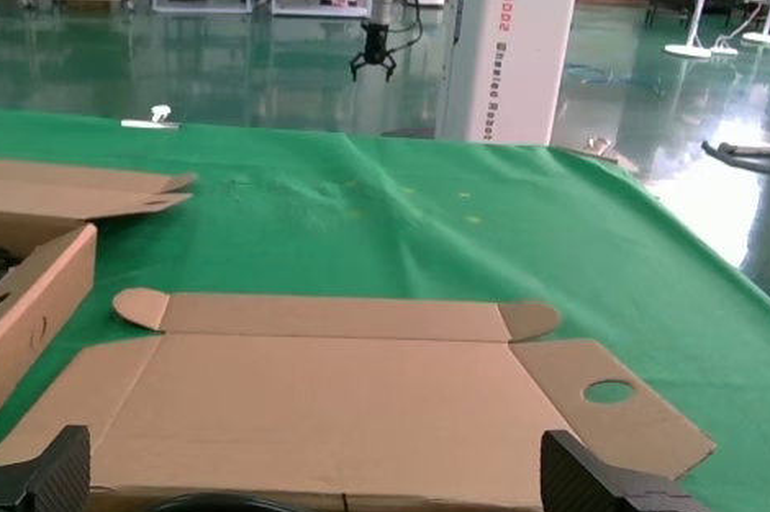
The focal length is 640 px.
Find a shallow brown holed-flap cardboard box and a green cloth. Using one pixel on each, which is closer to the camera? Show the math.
Shallow brown holed-flap cardboard box: pixel (380, 413), depth ≈ 31.9 cm
Green cloth: pixel (308, 213), depth ≈ 58.0 cm
Depths: 31.9 < 58.0
Closer: shallow brown holed-flap cardboard box
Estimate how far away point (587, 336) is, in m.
0.42
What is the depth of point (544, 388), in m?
0.35
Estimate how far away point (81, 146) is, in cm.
70.9
